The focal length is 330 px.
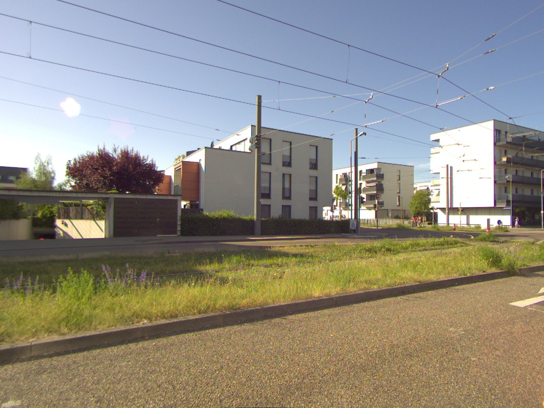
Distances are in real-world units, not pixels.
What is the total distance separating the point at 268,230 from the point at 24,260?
1725 centimetres

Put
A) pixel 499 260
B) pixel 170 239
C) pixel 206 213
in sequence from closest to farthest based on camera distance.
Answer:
pixel 499 260, pixel 170 239, pixel 206 213

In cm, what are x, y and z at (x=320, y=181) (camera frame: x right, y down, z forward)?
(479, -216, 3350)

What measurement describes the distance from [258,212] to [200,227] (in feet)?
14.7

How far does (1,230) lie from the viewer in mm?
22719

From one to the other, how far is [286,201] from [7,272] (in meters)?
24.6

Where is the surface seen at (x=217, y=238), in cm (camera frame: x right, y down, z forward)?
(-328, 199, 2012)

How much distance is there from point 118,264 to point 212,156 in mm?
18774

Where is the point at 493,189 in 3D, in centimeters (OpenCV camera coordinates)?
(3513, -227, 5403)

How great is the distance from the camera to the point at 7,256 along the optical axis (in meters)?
9.86

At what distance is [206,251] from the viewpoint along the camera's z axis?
12.8 meters

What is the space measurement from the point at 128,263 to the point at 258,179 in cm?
2117

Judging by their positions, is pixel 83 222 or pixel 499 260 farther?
pixel 83 222

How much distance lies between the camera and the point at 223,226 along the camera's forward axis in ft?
76.4

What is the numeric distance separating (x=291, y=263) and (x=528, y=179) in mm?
62412

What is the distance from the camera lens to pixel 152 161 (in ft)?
92.0

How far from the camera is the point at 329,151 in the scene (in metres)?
34.2

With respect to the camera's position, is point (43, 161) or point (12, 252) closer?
point (12, 252)

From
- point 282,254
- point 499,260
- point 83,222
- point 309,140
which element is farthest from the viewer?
point 309,140

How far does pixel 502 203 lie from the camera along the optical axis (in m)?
53.0

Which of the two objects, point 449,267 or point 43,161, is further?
point 43,161

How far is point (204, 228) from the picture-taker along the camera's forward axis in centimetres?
2266

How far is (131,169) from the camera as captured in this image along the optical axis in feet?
87.6
